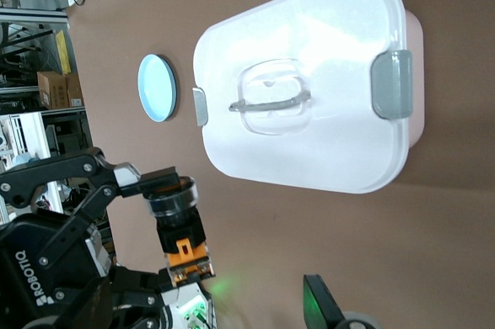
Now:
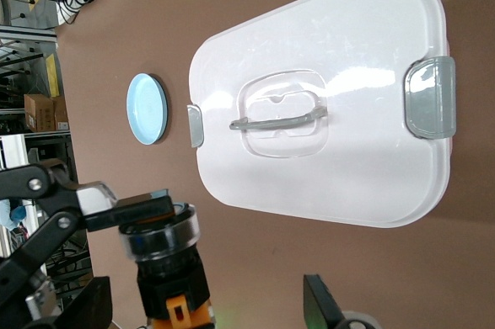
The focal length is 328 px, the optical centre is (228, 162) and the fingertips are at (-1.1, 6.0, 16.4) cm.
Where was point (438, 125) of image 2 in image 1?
[397, 108]
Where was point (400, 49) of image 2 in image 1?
[368, 42]
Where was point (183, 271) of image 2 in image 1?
[187, 222]
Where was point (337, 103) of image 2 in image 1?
[319, 88]
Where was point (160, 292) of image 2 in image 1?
[172, 236]
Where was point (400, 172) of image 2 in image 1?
[369, 147]
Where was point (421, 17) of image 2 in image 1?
[384, 15]
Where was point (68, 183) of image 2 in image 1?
[107, 165]
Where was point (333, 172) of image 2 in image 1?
[316, 147]
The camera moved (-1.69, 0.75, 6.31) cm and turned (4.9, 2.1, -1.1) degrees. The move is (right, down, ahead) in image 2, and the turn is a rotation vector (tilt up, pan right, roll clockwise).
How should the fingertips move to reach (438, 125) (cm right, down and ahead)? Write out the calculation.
Same point in image 1: (397, 108)
Lens distortion: small
With the camera's turn undone = (397, 108) rotated by (-4.9, -2.1, 1.1) degrees = (381, 140)
Shift in x = 381 - 438 = -57 px
Pixels from centre = 381 - 228 = 153 px
Depth = (focal length · move right - pixels from centre · move ahead) / shift = (328 · (-1.69) - 153 · 6.31) / (-57) = (-554.32 - 965.43) / (-57) = -1519.75 / (-57) = 26.7 cm
Right of the camera ≈ 17.3 cm
Down from the camera ≈ -3.1 cm
Offset = (right, down, depth) - fingertips = (17.3, -3.1, 26.7) - (-1.1, 6.0, 16.4) = (18.4, -9.1, 10.3) cm
Between the fingers? no
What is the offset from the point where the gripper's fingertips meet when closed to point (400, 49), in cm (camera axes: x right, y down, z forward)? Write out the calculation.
Same point in image 1: (368, 42)
Lens distortion: small
With the camera's turn undone = (368, 42) rotated by (-4.9, -2.1, 1.1) degrees = (352, 77)
Shift in x = 352 - 400 = -48 px
Pixels from centre = 352 - 228 = 124 px
Depth = (focal length · move right - pixels from centre · move ahead) / shift = (328 · (-1.69) - 124 · 6.31) / (-48) = (-554.32 - 782.44) / (-48) = -1336.76 / (-48) = 27.8 cm
Right of the camera ≈ 14.7 cm
Down from the camera ≈ -9.8 cm
Offset = (right, down, depth) - fingertips = (14.7, -9.8, 27.8) - (-1.1, 6.0, 16.4) = (15.8, -15.8, 11.4) cm
Between the fingers? no
